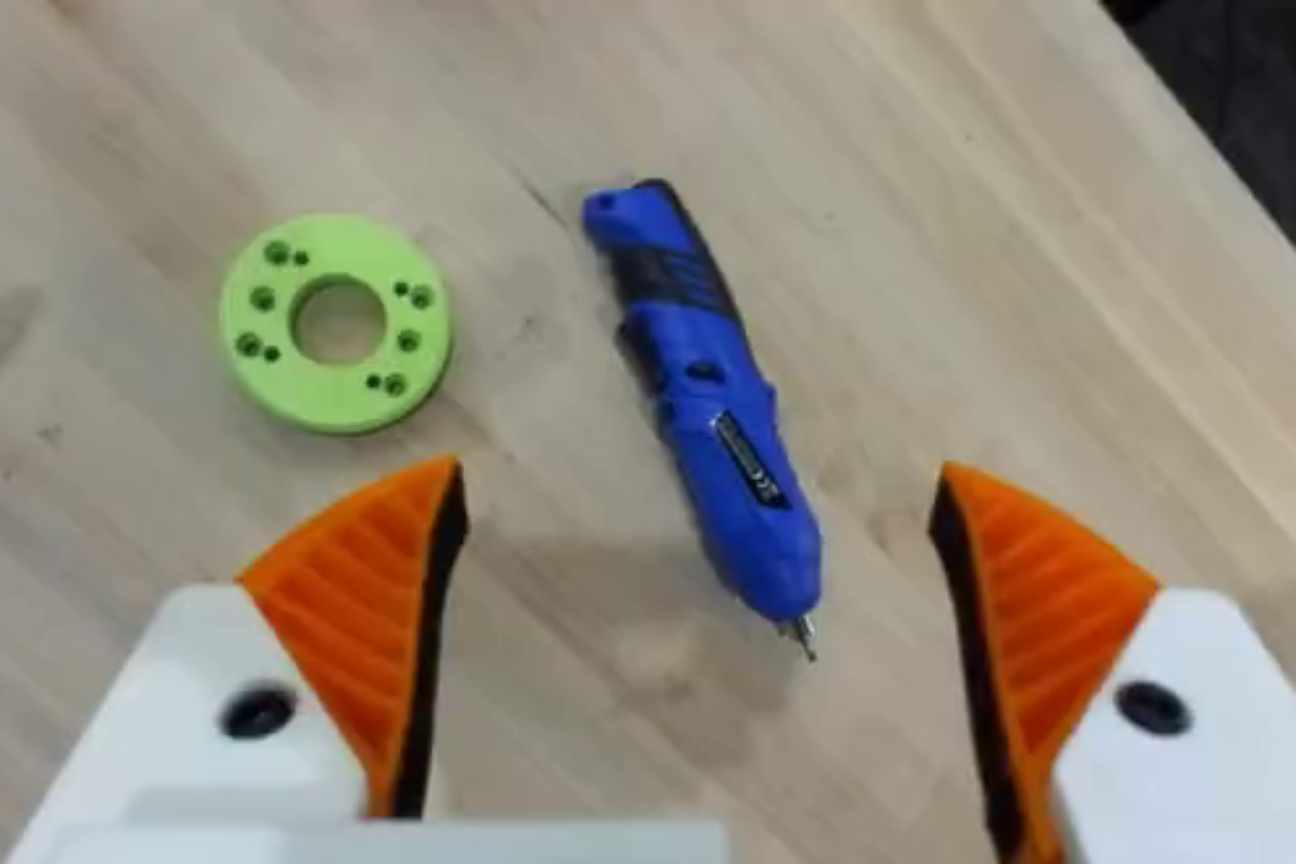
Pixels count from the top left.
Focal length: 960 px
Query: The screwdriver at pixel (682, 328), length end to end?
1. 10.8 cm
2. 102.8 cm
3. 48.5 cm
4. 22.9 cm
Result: 4.
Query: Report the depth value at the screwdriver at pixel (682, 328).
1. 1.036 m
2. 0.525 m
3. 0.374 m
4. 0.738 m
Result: 3.
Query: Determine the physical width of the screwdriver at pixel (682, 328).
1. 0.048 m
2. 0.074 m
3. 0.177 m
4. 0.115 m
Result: 1.
